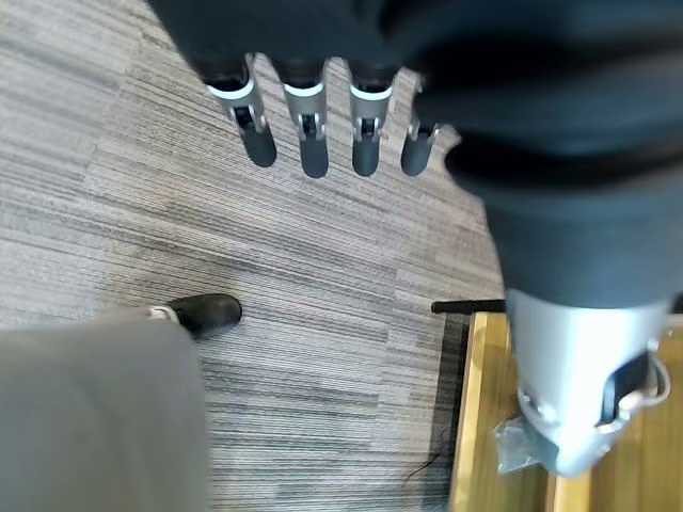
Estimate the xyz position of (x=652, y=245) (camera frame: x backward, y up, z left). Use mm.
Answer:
(-69, 6, -63)

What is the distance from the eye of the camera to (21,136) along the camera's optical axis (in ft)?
1.509

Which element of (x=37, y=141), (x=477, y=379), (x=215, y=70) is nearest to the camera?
(x=215, y=70)

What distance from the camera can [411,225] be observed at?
749 mm

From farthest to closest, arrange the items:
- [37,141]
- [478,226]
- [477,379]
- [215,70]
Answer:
[478,226], [477,379], [37,141], [215,70]

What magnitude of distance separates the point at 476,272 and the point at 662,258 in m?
0.792

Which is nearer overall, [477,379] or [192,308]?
[192,308]

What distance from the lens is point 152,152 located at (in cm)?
53.1

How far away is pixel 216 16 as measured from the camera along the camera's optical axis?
6.5cm

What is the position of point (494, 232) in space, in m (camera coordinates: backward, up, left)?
(-0.077, 0.010, -0.034)

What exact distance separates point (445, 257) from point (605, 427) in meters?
0.702

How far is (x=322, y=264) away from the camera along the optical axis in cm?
64.7

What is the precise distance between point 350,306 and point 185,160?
1.276 ft

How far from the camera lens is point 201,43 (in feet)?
0.245

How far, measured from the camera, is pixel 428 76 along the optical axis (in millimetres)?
61

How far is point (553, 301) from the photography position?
7.9 cm

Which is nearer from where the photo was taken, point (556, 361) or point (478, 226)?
point (556, 361)

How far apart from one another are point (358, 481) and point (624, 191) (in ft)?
2.244

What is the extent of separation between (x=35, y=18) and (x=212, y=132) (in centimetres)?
28.0

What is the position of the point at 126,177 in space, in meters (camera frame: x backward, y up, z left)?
(-0.514, 0.152, 0.344)

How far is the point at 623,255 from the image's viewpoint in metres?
0.071

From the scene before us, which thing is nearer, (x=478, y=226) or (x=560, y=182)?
(x=560, y=182)

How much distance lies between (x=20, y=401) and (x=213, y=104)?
1.847 feet
